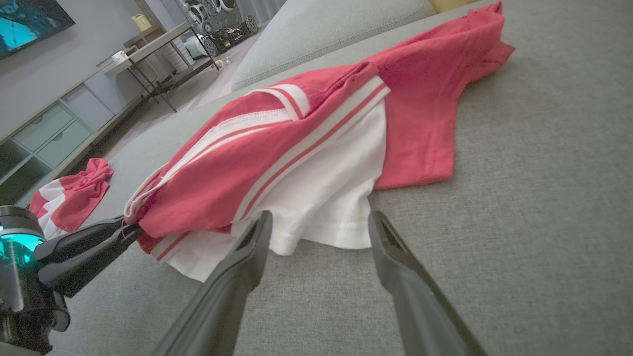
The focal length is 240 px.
distance from camera to the point at (x=519, y=184)? 14.8cm
What is the depth value of the point at (x=514, y=131)? 16.8cm
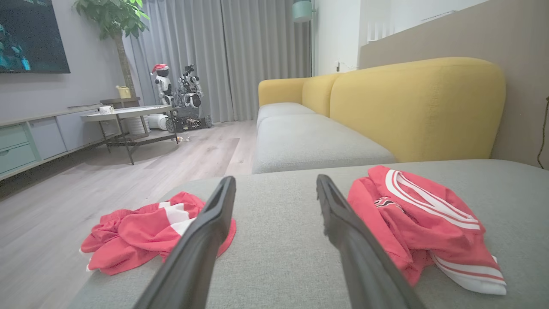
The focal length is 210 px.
distance from camera to the point at (x=484, y=234)? 31.3cm
What is the depth value of the point at (x=315, y=242)? 32.7cm
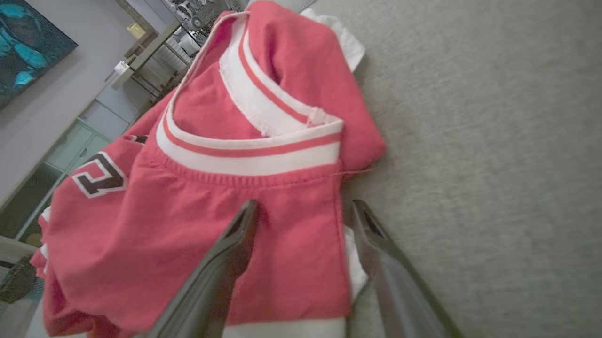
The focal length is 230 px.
distance from camera to the point at (x=139, y=215)? 10.8cm
What is the depth value of the point at (x=417, y=68)? 13.2cm
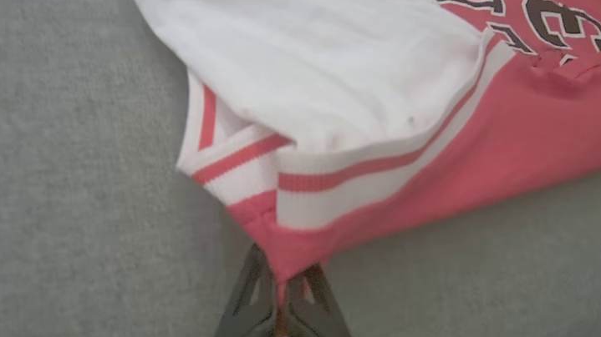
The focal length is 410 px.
distance from camera to the point at (x=49, y=7)? 14.2cm
What is the depth value of the point at (x=310, y=284)? 9.0cm
